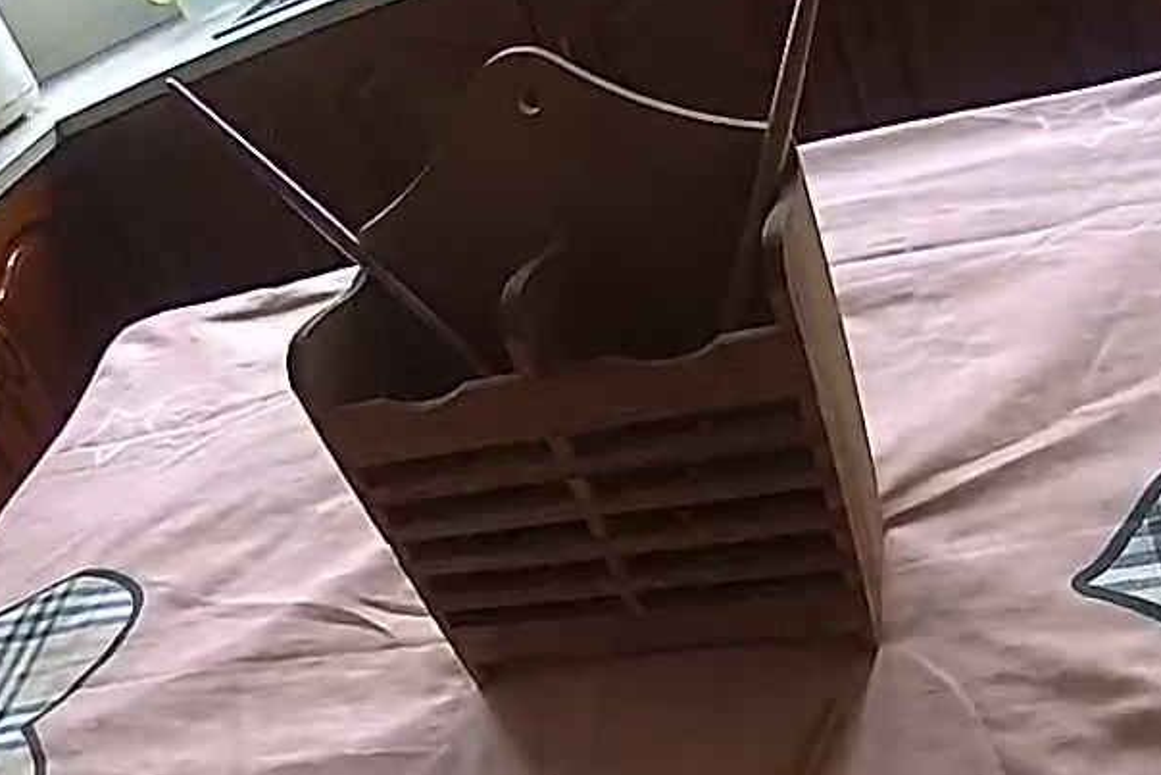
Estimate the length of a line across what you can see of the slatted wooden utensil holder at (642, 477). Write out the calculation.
Physical size: about 18.5 cm
Edges: (551, 54), (602, 655)
Size in pixels = sqrt((602 - 551)^2 + (655 - 54)^2) = 603 px
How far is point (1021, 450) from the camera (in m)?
0.382
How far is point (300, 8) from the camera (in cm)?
139.1
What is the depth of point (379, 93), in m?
1.433
